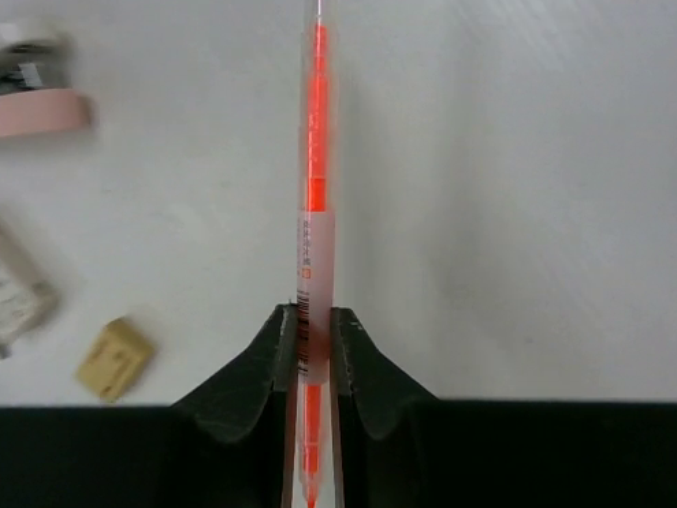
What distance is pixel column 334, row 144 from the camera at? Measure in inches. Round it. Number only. 8
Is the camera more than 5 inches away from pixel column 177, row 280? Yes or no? Yes.
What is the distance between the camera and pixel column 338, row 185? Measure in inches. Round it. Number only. 8
